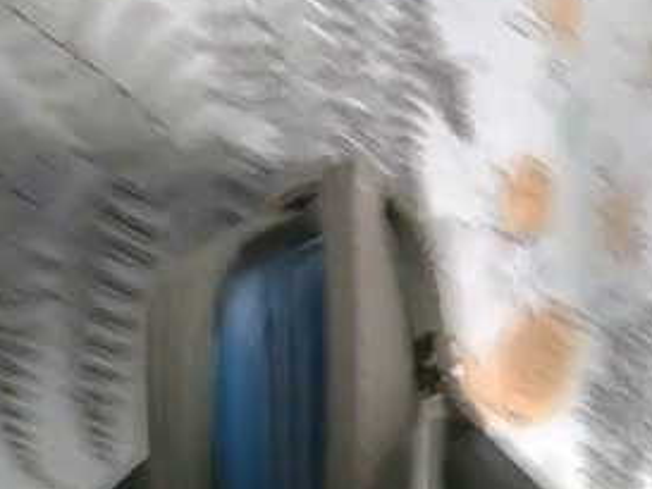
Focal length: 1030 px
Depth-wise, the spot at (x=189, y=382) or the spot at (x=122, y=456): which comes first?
the spot at (x=189, y=382)

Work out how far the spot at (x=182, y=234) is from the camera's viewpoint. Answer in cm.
17.0cm

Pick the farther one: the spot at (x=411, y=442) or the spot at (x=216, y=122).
the spot at (x=216, y=122)

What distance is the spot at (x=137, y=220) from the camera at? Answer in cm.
16.4cm

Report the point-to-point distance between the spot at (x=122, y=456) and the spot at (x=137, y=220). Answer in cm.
3.9cm

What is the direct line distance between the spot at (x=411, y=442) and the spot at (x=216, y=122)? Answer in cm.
7.0cm

